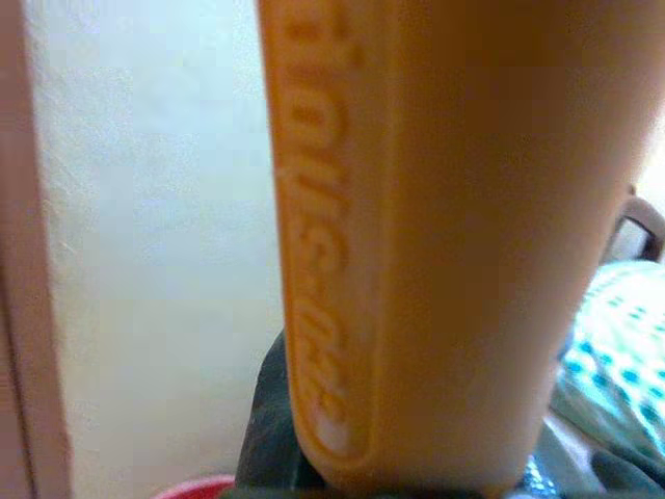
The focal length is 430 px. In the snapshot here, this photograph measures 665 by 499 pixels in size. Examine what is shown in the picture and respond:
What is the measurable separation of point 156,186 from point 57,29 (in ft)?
0.49

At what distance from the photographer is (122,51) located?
1.140 ft

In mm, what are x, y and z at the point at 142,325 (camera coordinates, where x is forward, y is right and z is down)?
(488, -224, 89)

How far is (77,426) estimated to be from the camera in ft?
1.64

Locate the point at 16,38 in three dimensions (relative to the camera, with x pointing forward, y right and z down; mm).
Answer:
(306, -232, -152)

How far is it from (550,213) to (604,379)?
537mm

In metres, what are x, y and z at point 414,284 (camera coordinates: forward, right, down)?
(0.047, 0.009, 0.004)

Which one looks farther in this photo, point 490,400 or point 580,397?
point 580,397

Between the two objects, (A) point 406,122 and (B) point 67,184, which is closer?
(A) point 406,122

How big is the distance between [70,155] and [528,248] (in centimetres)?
41.2

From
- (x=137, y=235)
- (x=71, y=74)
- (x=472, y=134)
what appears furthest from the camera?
(x=137, y=235)

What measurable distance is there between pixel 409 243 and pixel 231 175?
441 mm

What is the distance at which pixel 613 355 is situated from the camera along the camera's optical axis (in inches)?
19.11

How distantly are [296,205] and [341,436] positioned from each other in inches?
1.31

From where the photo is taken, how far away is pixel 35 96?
0.33 meters

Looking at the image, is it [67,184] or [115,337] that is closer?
[67,184]

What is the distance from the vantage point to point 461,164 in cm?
4.1

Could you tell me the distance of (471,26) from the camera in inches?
1.41

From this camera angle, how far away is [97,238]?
1.345 ft

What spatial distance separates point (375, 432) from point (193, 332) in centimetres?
52.2

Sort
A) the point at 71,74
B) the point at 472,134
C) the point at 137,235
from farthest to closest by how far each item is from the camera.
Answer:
the point at 137,235 → the point at 71,74 → the point at 472,134

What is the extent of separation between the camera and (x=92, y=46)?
13.16 inches

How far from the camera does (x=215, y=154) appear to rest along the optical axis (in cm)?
43.9
